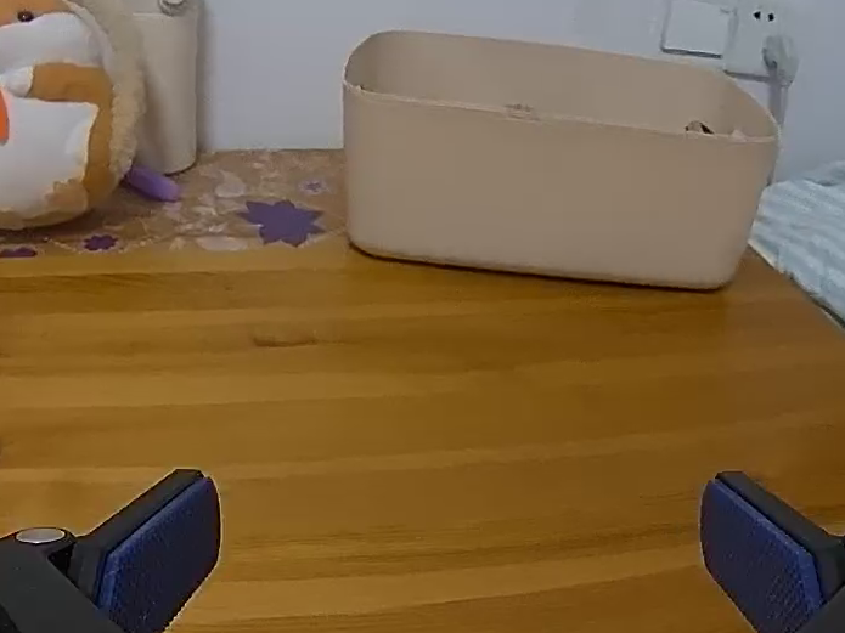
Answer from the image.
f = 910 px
**I'm trying to figure out the layout here. Is the beige plastic bin located at (551, 167) on the left or the right of the hamster plush in the photo?
Options: right | left**
right

**Hey, can you tell me if the beige plastic bin located at (551, 167) is narrower than 0.21 metres?
Options: No | Yes**
No

